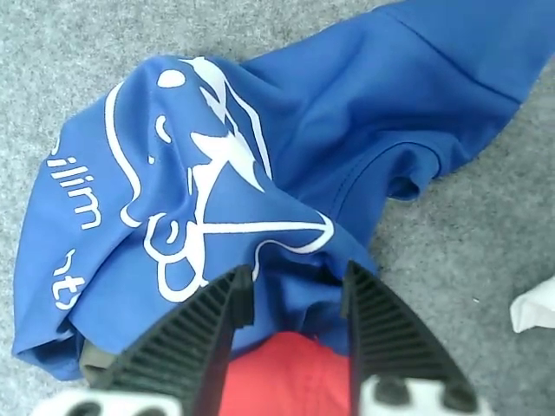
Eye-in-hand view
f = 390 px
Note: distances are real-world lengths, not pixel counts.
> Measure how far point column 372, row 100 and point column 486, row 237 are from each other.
roughly 9.7 centimetres
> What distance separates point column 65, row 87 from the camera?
roughly 22.6 centimetres
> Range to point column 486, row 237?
roughly 20.8 centimetres
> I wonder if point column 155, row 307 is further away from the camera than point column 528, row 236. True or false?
false
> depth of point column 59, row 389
roughly 24.3 centimetres
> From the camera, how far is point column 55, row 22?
roughly 22.3 centimetres
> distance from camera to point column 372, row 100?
roughly 18.0 centimetres
